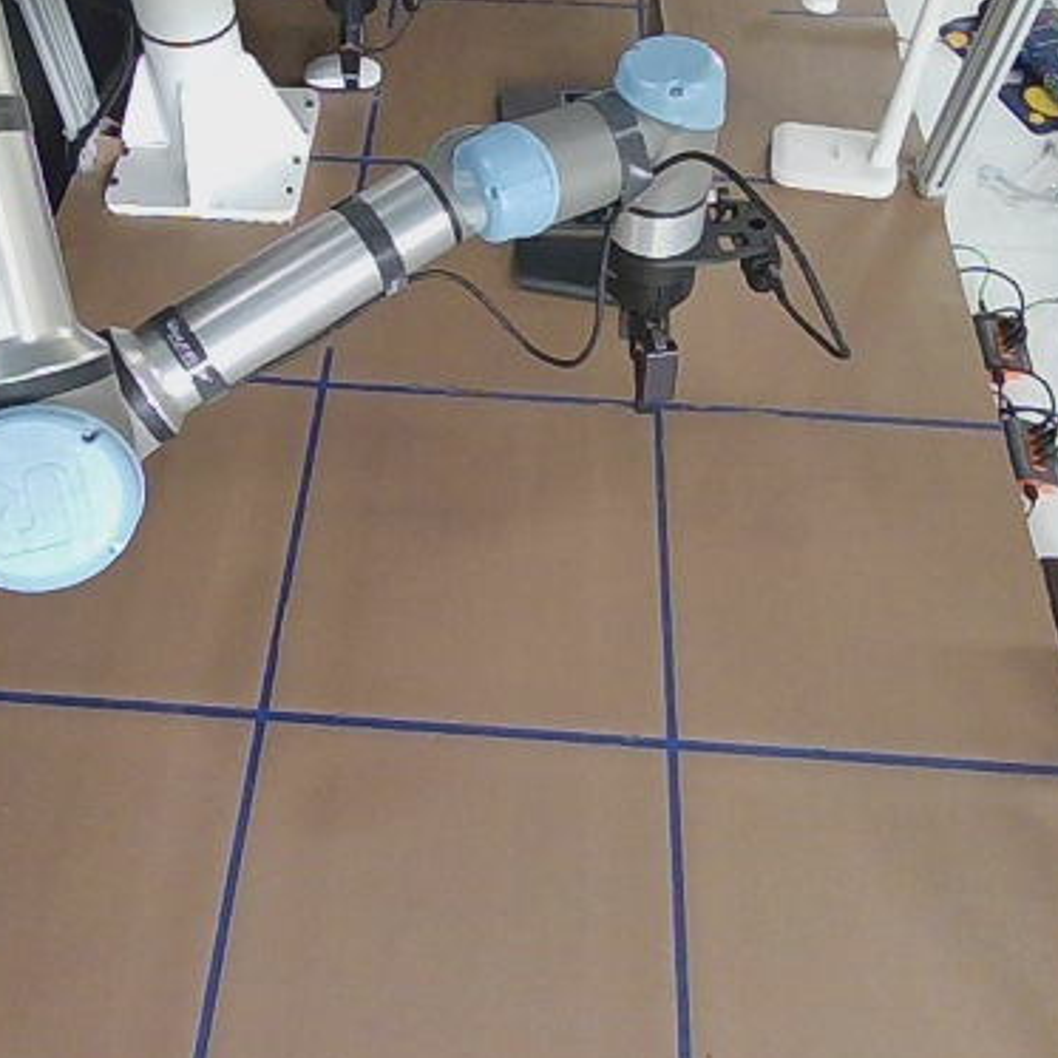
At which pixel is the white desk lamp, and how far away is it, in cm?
(798, 154), 145.8 cm
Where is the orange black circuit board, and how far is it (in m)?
(1002, 336), 1.381 m
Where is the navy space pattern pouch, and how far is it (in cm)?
(1056, 75), 172.3 cm
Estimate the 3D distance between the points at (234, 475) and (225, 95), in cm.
51.3
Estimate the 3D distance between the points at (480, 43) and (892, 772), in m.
1.19
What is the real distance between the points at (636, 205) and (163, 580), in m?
0.65
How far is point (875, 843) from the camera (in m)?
0.96
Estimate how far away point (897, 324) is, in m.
1.31
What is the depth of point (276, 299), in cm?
78.2
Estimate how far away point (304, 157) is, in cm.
147.2
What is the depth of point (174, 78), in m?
1.33
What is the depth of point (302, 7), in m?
1.69
